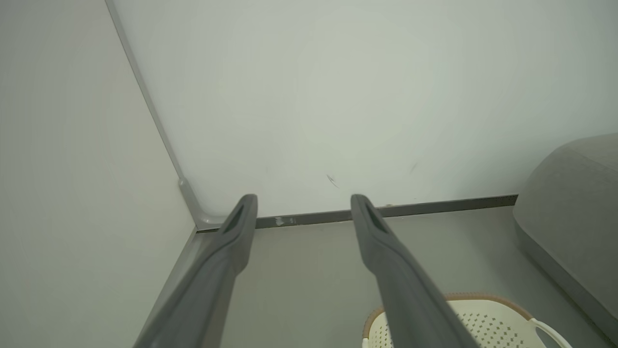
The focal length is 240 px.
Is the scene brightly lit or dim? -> The light is soft and somewhat dim, with no harsh shadows.
How much depth separates the point at (240, 23) from the point at (307, 243) in cm? Digits only. -> 20.7
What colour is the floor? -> The floor is grey.
Which is closer: the point at (369, 305), the basket at pixel (492, 321)? -> basket at pixel (492, 321)
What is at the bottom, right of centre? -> It is a white basket with small holes and a tan rim.
